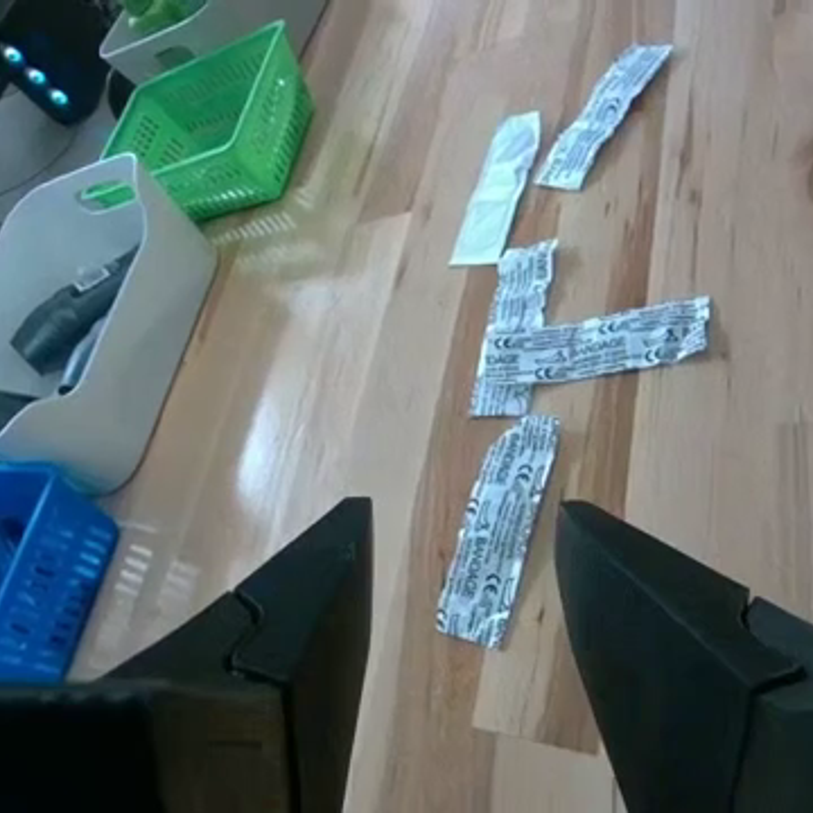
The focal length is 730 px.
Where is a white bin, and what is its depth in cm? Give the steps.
Pixel: (84, 430)
Edges: (7, 459), (157, 186)
Size in the image = √((157 - 7)² + (459 - 186)²) = 311 px
True size ≈ 18.0 cm
Depth = focal length × true size / size in the image = 730 × 18.0 / 311 = 42.3 cm
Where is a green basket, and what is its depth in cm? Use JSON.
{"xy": [215, 120], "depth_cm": 55.2}
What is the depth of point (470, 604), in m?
0.270
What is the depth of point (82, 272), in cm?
52.4
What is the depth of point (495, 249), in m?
0.349
